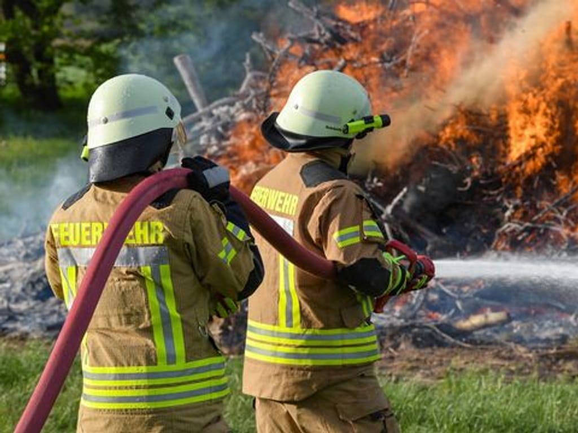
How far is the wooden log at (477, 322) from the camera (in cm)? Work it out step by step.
Endpoints: (454, 327), (509, 314)
True size ≈ 38.5 cm
Size in the image = sqrt((509 - 454)^2 + (327 - 314)^2) = 57 px
Focal length ≈ 2100 px
Distance from the camera = focal length * true size / size in the image = 2100 * 38.5 / 57 = 1418.4 cm
